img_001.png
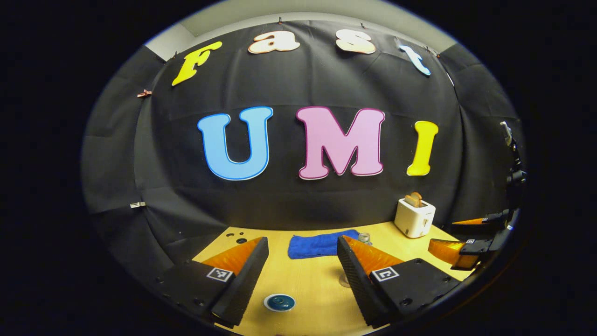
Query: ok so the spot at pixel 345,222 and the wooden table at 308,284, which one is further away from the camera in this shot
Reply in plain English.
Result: Of the spot at pixel 345,222 and the wooden table at 308,284, the one farther from the camera is the spot at pixel 345,222.
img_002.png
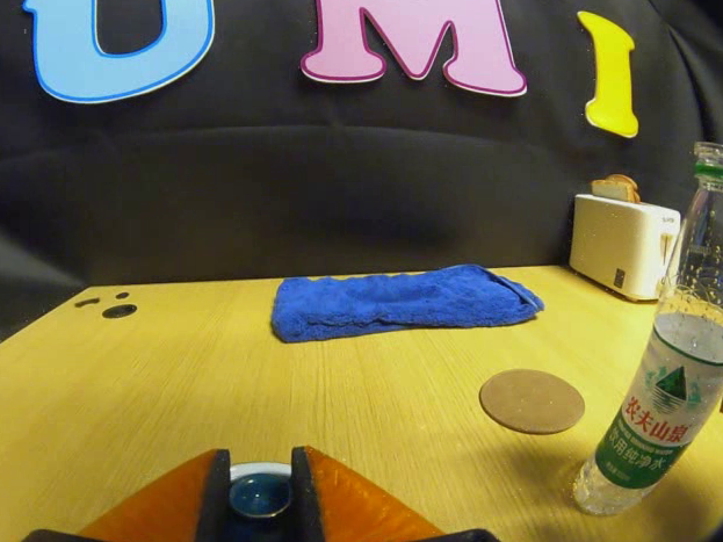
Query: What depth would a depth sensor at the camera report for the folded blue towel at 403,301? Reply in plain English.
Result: Looking through the camera, the folded blue towel at 403,301 is about 48.3cm away.
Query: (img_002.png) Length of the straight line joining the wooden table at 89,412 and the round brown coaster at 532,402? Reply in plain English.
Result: Measured point to point, the wooden table at 89,412 and the round brown coaster at 532,402 are 38.1cm apart.
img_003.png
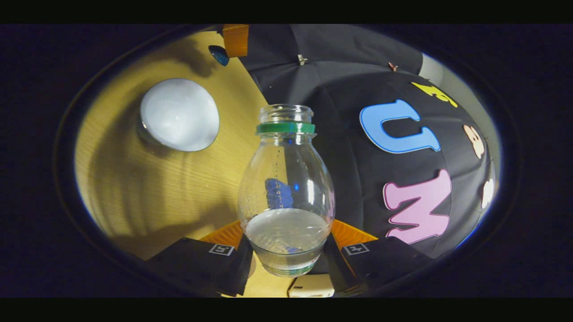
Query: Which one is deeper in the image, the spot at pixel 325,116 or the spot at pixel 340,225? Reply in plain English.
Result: Of the spot at pixel 340,225 and the spot at pixel 325,116, the more remote from the camera is the spot at pixel 325,116.
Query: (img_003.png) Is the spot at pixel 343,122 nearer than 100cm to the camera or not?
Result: Yes
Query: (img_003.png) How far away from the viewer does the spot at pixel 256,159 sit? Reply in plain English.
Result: From the lens, the spot at pixel 256,159 is about 8.5cm away.
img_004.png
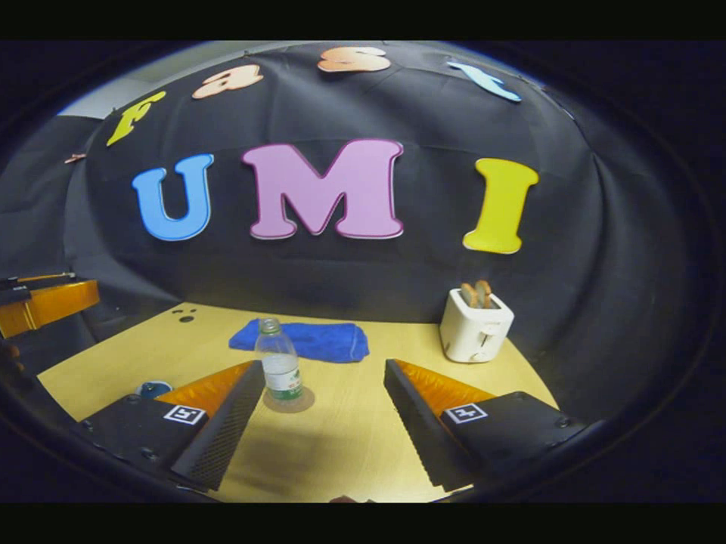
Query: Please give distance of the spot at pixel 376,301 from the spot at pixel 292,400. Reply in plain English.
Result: The vector from the spot at pixel 376,301 to the spot at pixel 292,400 has a length of 39.2cm.
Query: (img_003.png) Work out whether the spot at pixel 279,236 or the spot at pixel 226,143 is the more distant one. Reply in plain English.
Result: Checking the spot at pixel 279,236 against the spot at pixel 226,143, the farther from the camera turns out to be the spot at pixel 226,143.
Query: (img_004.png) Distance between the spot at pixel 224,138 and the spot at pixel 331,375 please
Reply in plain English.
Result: The distance of the spot at pixel 224,138 from the spot at pixel 331,375 is about 72.8cm.
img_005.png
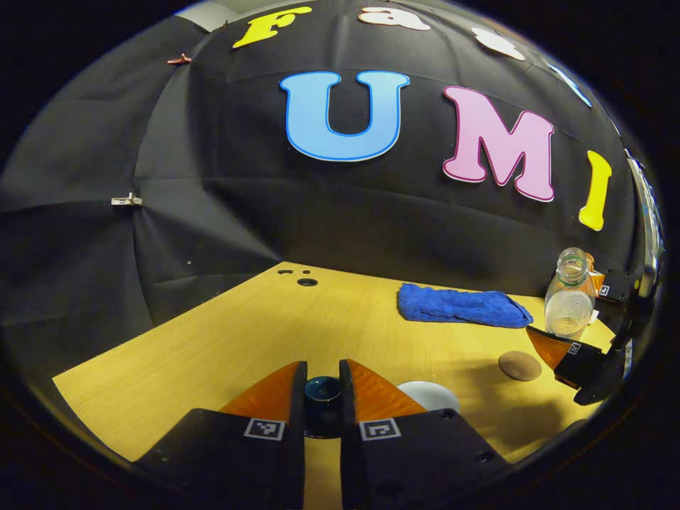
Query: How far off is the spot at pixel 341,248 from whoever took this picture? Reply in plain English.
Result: By my estimate, the spot at pixel 341,248 is 68.0cm from the camera.
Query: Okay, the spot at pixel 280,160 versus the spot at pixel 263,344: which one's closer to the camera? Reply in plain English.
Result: In this photo, of the spot at pixel 280,160 and the spot at pixel 263,344, the one closer to the camera is the spot at pixel 263,344.
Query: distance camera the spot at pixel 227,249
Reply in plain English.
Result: Along the camera's viewing axis, the spot at pixel 227,249 is 71.2cm out.
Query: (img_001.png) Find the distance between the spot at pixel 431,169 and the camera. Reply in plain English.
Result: The picture puts the spot at pixel 431,169 at a depth of 56.4cm.
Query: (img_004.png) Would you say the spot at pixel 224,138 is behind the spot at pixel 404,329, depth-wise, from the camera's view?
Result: No
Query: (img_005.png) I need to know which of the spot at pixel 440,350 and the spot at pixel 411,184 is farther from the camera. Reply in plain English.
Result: Comparing the spot at pixel 440,350 with the spot at pixel 411,184, the object at greater depth is the spot at pixel 411,184.
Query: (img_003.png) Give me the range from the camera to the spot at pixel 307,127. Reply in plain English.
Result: Measured from the camera, the spot at pixel 307,127 is 8.0cm away.
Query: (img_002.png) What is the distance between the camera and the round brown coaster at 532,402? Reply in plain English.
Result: The round brown coaster at 532,402 appears at a camera distance of 27.4cm.
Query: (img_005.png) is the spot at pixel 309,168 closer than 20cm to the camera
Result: No
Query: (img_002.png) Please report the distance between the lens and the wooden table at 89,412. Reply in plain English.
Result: The camera sees the wooden table at 89,412 at a depth of 24.2cm.
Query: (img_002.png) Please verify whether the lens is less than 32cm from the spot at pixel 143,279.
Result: No
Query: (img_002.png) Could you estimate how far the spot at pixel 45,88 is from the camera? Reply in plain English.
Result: The picture puts the spot at pixel 45,88 at a depth of 36.0cm.
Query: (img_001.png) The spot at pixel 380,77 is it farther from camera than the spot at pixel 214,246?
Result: No
